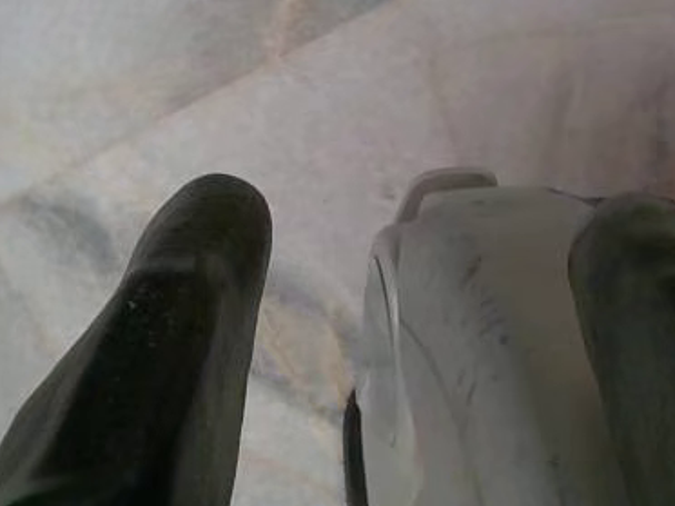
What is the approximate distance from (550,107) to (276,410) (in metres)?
0.302

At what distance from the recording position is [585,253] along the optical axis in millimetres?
93

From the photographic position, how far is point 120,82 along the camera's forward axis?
1.815ft

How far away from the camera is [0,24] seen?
1.828 ft

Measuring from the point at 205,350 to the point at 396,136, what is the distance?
49.5 centimetres

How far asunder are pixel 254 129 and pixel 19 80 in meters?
0.180

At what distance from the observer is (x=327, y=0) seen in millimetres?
559

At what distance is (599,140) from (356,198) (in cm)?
19.1

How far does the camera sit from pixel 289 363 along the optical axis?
1.744 feet

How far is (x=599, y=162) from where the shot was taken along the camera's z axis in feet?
1.798

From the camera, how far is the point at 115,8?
559 mm

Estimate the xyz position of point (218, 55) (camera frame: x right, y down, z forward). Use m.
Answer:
(-0.091, -0.150, 0.555)

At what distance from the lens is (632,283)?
8.1 cm

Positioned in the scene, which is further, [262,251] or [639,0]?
[639,0]

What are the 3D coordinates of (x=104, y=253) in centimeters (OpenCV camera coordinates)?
(-16.8, -0.1, 54.1)

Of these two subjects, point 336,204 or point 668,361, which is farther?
point 336,204

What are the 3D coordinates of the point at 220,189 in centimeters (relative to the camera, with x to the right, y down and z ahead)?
(-1.6, -0.9, 9.9)

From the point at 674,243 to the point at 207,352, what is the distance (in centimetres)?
5.3

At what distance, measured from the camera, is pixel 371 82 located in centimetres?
55.3

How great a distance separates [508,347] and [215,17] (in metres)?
0.492

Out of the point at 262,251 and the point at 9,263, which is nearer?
the point at 262,251

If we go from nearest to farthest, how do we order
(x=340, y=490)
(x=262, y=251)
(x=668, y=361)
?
(x=668, y=361) → (x=262, y=251) → (x=340, y=490)

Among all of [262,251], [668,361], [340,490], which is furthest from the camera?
[340,490]
